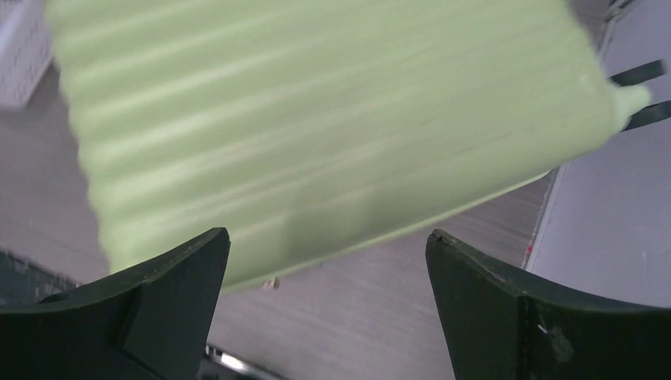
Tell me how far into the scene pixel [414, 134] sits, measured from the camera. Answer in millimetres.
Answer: 236 millimetres
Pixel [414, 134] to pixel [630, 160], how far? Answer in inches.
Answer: 12.6 inches
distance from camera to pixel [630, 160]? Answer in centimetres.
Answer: 38.5 centimetres
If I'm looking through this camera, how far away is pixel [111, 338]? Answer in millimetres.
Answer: 71 millimetres
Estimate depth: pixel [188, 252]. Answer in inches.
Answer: 4.4 inches
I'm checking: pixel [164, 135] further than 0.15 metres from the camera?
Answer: yep
